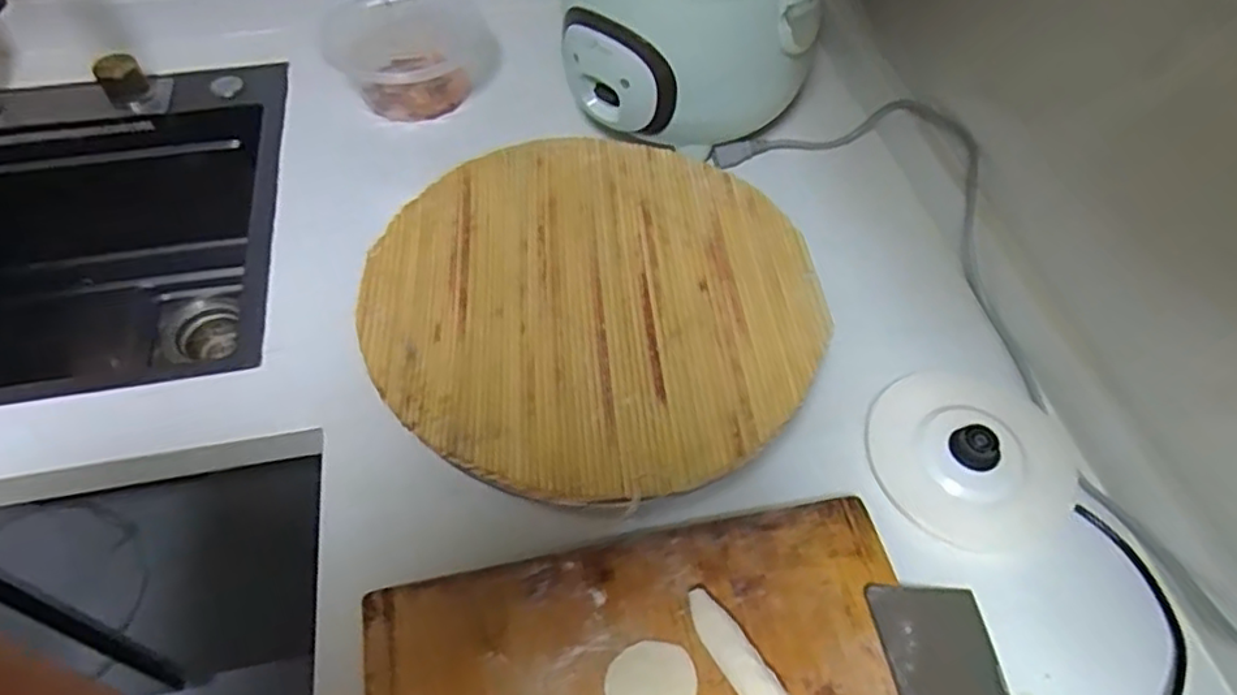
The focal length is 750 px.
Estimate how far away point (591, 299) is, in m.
0.550
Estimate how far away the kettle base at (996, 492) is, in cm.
57.4
